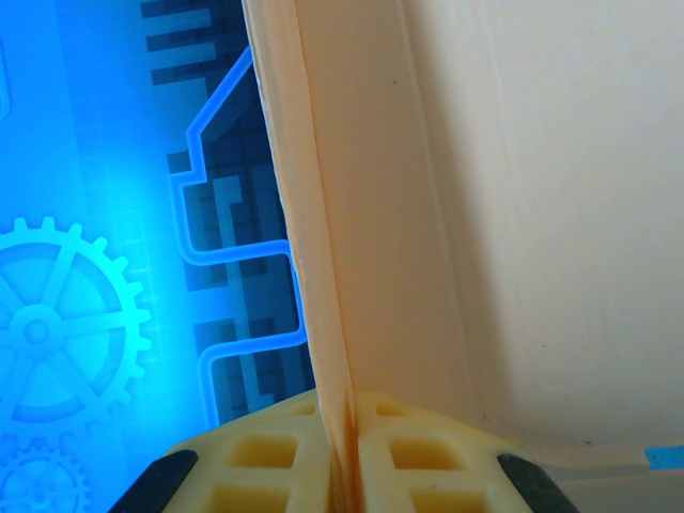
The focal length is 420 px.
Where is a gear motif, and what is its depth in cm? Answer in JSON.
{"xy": [72, 320], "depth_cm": 52.0}
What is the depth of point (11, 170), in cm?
52.1
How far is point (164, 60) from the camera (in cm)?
52.0
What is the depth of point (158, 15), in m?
0.521
